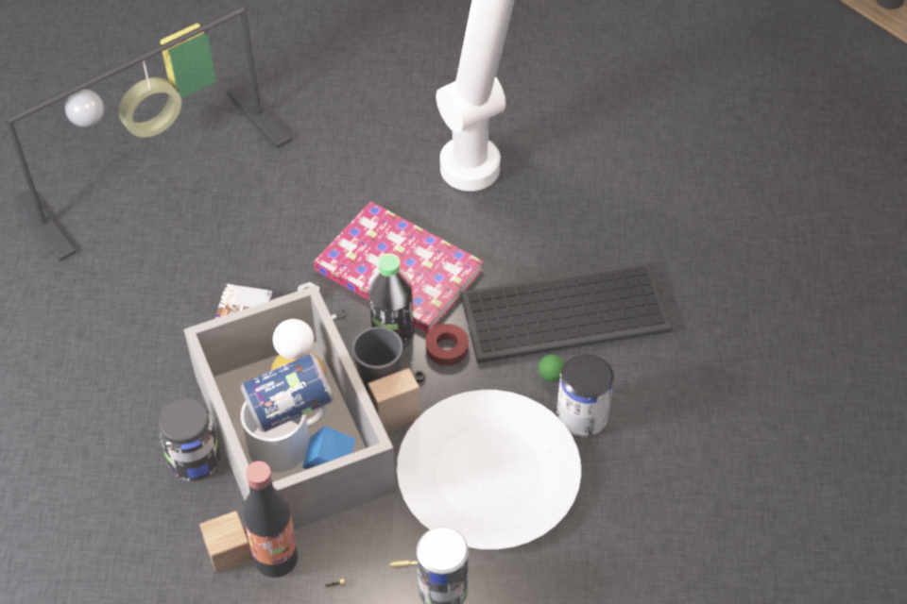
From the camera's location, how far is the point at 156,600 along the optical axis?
197.7 centimetres

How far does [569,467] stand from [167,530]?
0.566 meters

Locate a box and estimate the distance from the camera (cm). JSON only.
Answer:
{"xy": [396, 399], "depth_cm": 207.6}

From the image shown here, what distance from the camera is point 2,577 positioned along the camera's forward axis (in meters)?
1.998

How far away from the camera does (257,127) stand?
250.1 cm

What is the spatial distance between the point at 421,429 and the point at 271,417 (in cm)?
23.7

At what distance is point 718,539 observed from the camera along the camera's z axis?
6.661 feet

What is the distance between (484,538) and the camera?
79.32 inches

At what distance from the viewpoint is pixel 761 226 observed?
236.7 cm

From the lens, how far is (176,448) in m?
2.013

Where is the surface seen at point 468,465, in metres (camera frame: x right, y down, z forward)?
(0.021, 0.233, 2.097)

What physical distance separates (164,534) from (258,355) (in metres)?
0.309

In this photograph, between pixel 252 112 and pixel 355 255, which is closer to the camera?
pixel 355 255

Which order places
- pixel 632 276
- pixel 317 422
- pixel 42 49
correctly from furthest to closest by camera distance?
pixel 42 49, pixel 632 276, pixel 317 422

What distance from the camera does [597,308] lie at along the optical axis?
225.2 cm

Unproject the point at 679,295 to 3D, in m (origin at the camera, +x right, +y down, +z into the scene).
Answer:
(0.350, -0.010, 2.284)

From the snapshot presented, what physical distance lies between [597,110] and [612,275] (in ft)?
1.213

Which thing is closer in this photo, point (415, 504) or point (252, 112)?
point (415, 504)
